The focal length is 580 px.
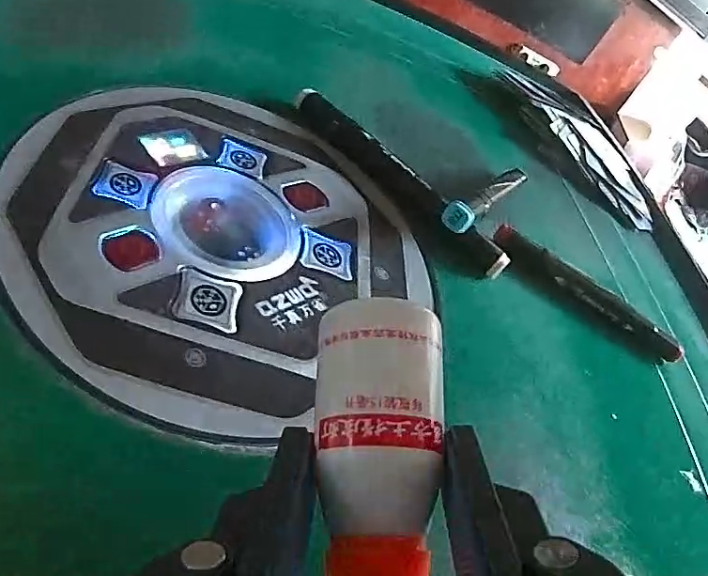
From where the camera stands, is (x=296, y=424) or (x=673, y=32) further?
(x=673, y=32)

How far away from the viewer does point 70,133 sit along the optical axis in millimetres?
219

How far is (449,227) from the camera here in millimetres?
267

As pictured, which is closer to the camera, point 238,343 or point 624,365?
point 238,343

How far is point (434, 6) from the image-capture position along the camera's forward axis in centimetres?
153.5

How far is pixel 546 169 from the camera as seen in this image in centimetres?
44.2

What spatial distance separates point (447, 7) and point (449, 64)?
4.005 ft

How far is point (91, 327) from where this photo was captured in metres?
0.169

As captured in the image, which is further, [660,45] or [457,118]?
[660,45]

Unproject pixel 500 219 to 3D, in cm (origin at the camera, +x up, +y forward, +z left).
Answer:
(4.2, 34.2, -8.8)

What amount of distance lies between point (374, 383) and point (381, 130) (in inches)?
10.40

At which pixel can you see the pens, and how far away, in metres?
(396, 175), 0.294 metres

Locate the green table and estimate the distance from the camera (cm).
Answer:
(7,20), 25.0 cm

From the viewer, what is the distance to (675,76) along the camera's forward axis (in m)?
1.777

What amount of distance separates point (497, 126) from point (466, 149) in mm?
81

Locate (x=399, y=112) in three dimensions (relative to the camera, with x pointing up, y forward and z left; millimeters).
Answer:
(118, 376, -30)

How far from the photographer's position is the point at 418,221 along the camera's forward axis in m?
0.295

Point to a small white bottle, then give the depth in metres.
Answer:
[379,386], 0.108 metres

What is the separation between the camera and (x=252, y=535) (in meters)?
0.083

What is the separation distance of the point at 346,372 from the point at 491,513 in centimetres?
3.9
